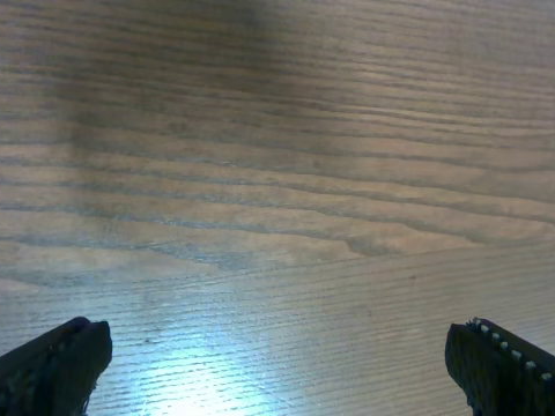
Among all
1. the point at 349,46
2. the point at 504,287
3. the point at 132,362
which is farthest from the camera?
the point at 504,287

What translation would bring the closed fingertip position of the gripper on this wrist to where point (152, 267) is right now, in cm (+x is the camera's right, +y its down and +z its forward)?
(-6.5, -0.3, 10.1)

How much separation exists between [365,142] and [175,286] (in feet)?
0.46

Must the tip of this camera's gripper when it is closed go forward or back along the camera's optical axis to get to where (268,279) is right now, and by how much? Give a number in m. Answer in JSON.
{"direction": "forward", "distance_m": 0.121}

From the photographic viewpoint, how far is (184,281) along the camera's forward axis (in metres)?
0.20

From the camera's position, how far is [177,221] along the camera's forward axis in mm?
200

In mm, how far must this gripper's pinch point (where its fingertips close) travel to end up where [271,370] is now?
138

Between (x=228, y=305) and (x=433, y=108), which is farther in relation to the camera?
(x=433, y=108)

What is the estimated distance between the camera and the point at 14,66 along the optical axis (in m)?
0.17

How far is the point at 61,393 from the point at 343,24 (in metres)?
0.23

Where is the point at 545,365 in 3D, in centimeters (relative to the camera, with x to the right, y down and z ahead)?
(4.9, 2.9, 6.8)

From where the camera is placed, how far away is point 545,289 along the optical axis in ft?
0.93

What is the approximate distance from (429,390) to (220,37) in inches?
10.26

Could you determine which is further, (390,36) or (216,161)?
(390,36)

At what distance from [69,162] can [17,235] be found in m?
0.04

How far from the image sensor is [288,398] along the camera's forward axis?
223mm

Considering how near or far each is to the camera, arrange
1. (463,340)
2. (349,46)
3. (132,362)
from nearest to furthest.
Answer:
1. (463,340)
2. (132,362)
3. (349,46)

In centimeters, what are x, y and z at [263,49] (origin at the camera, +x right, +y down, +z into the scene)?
(-0.8, -8.9, 21.1)

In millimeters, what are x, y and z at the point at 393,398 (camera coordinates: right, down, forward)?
(77, 125, 245)

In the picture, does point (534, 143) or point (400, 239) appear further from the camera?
point (534, 143)

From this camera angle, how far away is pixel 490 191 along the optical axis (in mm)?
264

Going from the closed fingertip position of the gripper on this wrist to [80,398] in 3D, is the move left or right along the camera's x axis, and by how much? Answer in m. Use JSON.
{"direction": "left", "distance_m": 0.044}

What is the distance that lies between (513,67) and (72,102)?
288 mm

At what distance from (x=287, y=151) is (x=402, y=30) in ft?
0.37

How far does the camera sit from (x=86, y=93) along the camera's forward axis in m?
0.18

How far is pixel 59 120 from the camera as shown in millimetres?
181

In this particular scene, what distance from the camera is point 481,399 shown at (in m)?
0.08
